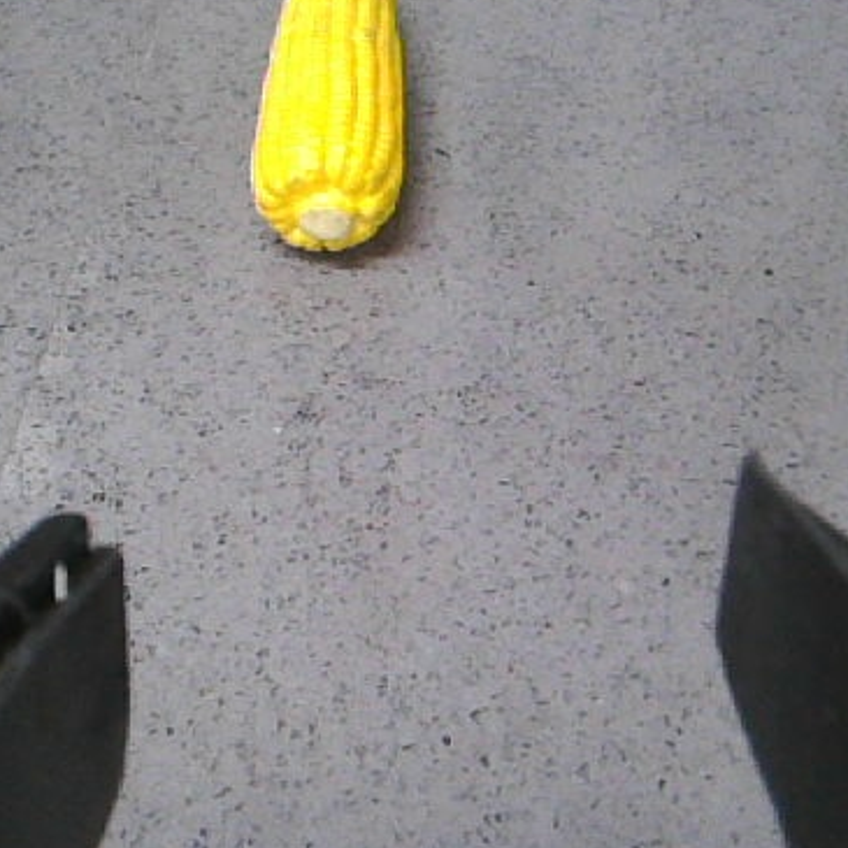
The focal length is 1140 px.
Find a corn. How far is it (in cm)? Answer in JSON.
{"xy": [326, 149], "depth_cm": 37.1}
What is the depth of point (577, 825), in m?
0.266
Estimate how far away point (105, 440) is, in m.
0.339
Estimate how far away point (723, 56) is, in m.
0.491
